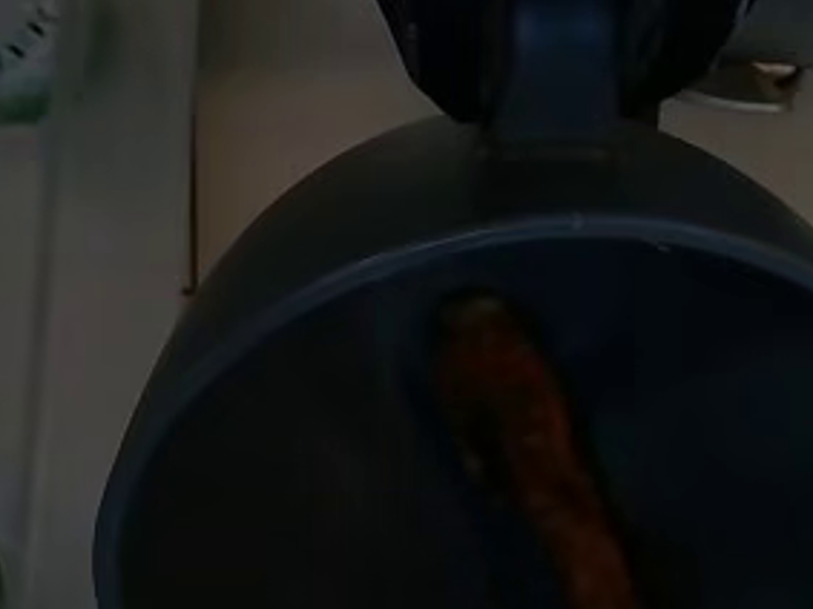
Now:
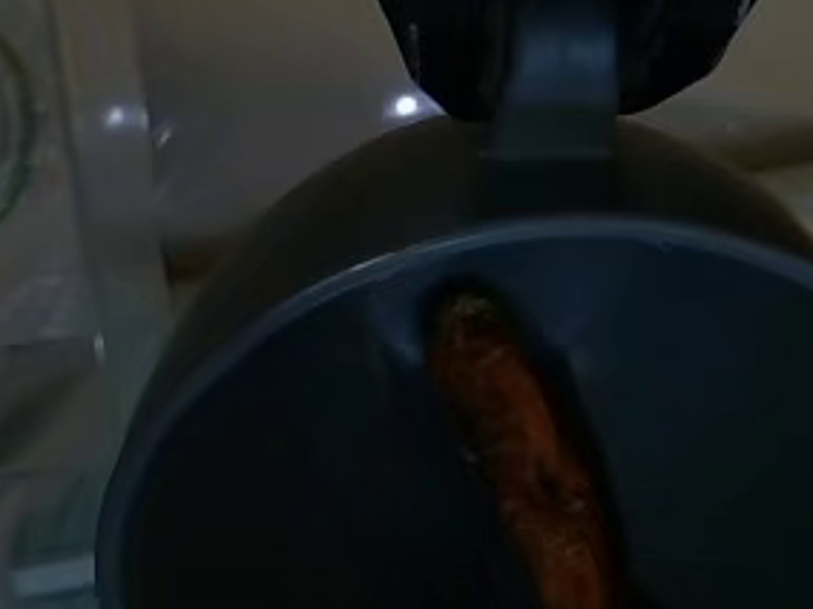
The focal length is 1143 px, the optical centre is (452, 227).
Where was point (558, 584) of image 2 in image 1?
moved
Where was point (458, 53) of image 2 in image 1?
on the gripper
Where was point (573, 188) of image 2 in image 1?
on the gripper
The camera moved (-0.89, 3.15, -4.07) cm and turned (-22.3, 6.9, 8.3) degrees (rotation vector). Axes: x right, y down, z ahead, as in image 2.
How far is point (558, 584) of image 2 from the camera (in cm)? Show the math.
Match in image 1: it moved, so can't triangulate
Estimated depth ≈ 15.9 cm
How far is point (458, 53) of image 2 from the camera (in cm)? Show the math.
Match in image 1: it moves with the camera, so can't triangulate
Estimated depth ≈ 8.8 cm
